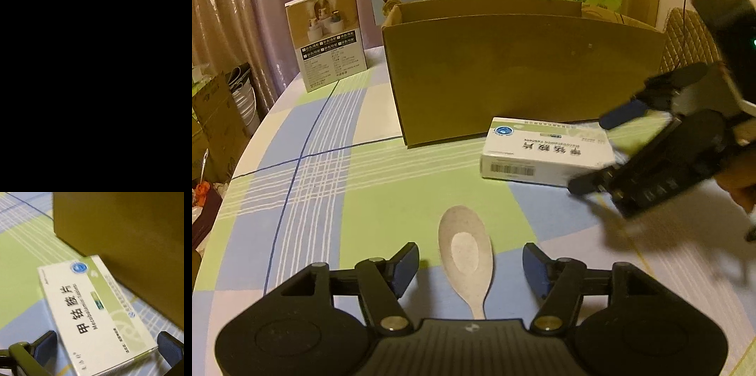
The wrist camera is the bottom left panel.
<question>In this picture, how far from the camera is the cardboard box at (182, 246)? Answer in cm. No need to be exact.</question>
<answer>~13 cm.</answer>
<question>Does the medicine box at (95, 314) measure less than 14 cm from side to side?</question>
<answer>Yep.</answer>
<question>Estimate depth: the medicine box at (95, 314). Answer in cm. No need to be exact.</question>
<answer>~15 cm.</answer>
